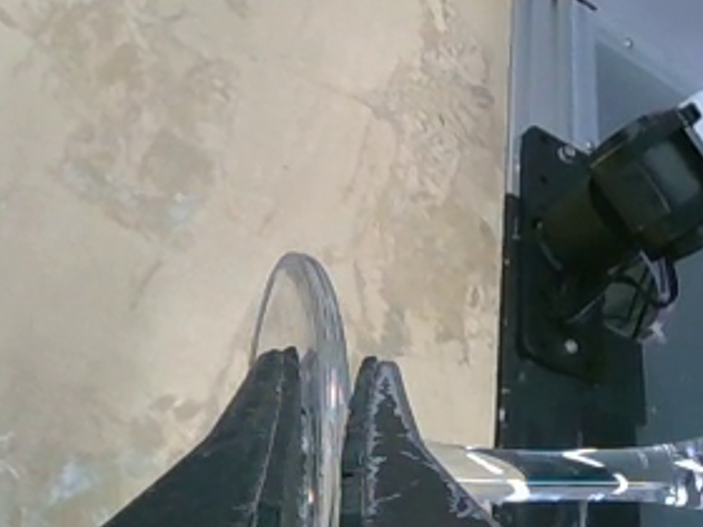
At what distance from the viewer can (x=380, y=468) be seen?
99 mm

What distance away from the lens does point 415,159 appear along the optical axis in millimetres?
675

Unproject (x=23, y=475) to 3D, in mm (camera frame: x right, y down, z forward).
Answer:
(-144, 93, 439)

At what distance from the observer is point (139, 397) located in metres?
0.484

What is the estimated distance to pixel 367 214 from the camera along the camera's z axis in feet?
2.047

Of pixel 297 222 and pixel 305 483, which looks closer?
pixel 305 483

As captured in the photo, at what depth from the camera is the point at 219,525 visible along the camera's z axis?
0.279 ft

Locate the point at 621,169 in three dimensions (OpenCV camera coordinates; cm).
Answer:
(16.8, -5.9, 60.2)

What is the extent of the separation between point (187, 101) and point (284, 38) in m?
0.104

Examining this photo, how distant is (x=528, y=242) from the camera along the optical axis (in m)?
0.686

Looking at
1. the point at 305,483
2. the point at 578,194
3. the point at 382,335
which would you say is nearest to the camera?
the point at 305,483

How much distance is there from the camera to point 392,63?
2.315ft

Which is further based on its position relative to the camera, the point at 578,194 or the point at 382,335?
the point at 578,194

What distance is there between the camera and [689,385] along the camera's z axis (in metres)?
0.720

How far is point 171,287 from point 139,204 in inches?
1.96

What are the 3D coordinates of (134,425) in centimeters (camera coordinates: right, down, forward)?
(-10.4, 7.7, 47.7)

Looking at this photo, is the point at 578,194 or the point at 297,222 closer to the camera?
the point at 297,222

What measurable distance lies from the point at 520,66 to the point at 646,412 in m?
0.294

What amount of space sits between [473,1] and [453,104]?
128mm

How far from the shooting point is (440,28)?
75.8 cm

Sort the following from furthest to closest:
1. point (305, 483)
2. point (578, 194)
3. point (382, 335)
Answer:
1. point (578, 194)
2. point (382, 335)
3. point (305, 483)

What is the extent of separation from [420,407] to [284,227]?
13.3 centimetres

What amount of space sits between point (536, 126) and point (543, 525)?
1.023ft
